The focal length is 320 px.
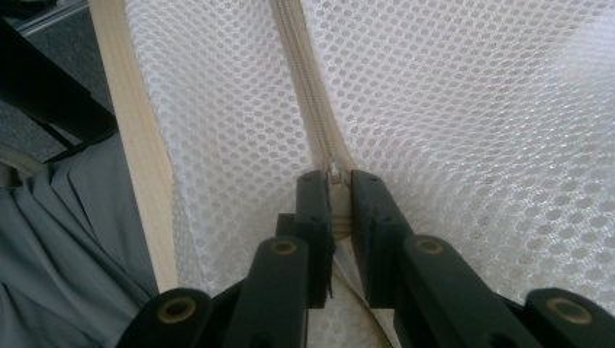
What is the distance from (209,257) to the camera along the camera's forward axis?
91 millimetres

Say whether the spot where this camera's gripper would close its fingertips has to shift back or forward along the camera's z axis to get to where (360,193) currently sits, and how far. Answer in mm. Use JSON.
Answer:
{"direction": "back", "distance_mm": 29}

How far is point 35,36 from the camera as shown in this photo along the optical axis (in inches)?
36.06

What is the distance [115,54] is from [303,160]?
12.9 cm

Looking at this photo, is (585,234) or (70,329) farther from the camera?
(70,329)

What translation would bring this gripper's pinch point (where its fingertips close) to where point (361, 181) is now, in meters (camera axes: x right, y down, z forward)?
(0.006, -0.004, -0.025)

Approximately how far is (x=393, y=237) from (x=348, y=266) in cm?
2.6

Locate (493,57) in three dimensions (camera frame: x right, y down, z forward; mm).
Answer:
(65, -40, 109)

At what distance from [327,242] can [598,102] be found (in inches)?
3.64

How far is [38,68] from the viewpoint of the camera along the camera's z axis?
274 mm

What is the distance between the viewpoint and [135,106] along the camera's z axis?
153mm

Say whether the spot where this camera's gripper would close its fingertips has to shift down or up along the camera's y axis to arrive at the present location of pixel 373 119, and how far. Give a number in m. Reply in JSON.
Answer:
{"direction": "up", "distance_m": 0.024}

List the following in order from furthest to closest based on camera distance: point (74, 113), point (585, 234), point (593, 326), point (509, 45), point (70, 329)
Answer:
1. point (74, 113)
2. point (70, 329)
3. point (509, 45)
4. point (585, 234)
5. point (593, 326)

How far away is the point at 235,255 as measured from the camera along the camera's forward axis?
91 millimetres

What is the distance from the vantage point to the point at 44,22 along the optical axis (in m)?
0.921

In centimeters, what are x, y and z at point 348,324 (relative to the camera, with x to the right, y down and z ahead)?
(1.2, 4.2, 8.7)

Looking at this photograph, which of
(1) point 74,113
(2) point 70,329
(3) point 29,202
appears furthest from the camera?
(1) point 74,113

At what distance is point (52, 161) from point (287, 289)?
380 millimetres

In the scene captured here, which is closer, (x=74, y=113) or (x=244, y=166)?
(x=244, y=166)

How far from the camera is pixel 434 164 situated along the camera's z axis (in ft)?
0.317

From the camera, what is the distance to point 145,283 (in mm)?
200

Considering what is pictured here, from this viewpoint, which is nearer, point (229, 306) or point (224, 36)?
point (229, 306)

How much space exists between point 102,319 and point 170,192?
0.108 meters

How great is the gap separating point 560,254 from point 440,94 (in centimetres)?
5.9

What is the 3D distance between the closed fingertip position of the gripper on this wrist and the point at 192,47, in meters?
0.076

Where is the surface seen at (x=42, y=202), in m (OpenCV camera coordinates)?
(-0.180, 0.019, 0.213)

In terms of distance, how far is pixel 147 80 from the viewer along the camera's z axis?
4.41 inches
